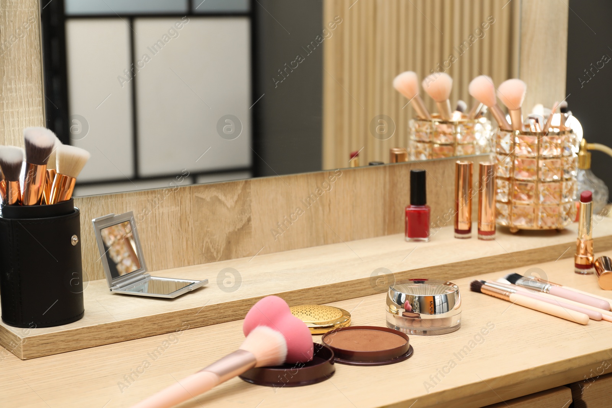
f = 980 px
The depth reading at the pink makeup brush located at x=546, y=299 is 40 inches.
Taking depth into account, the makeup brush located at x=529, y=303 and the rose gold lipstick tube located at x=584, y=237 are 6 inches apart.
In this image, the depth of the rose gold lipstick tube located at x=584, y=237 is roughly 44 inches.
